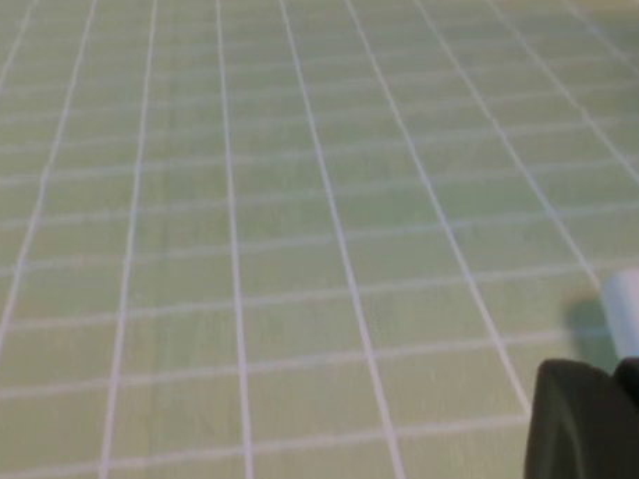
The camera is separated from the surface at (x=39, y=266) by 0.370 m.
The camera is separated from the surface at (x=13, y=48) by 0.577 m.
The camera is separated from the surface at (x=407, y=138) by 0.451 m.
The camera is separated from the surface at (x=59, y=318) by 0.341 m.
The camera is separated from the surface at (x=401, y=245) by 0.372 m.
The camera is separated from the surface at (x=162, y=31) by 0.593 m.
